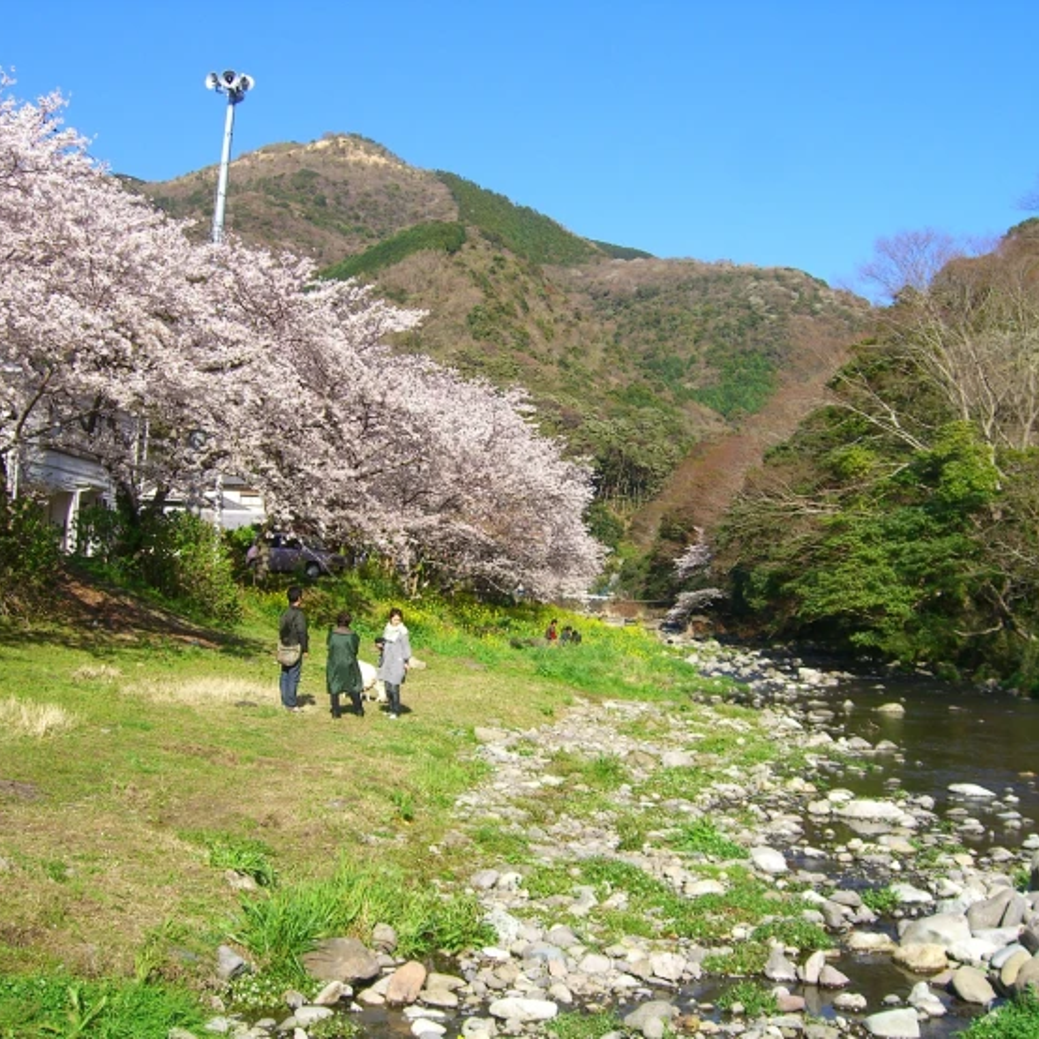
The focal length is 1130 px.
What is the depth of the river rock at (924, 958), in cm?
799.6
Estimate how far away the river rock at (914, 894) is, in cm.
957.0
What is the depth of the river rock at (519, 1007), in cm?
666.0
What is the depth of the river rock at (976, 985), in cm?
744.1
